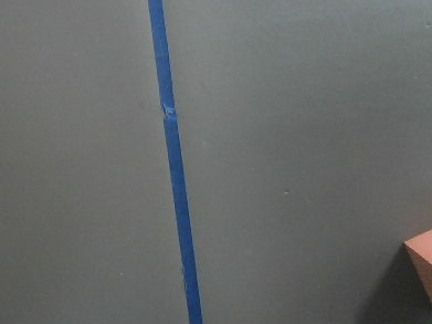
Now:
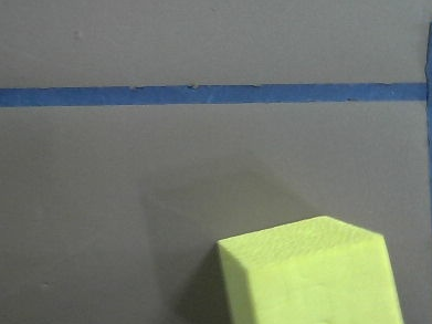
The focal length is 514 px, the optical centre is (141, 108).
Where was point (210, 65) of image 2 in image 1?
out of view
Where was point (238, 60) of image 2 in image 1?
out of view
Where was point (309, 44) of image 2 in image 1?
out of view
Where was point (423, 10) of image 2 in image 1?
out of view
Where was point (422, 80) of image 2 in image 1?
out of view
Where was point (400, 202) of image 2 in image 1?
out of view
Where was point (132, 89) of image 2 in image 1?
out of view
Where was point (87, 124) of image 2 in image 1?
out of view
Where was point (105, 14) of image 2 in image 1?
out of view
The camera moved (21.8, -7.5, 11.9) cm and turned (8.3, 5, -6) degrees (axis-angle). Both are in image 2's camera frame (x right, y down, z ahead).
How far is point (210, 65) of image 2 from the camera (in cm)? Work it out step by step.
In image 1: out of view, so can't triangulate
Estimated depth ≈ 27.5 cm
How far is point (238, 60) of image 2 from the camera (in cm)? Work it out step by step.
In image 1: out of view, so can't triangulate
Estimated depth ≈ 27.6 cm
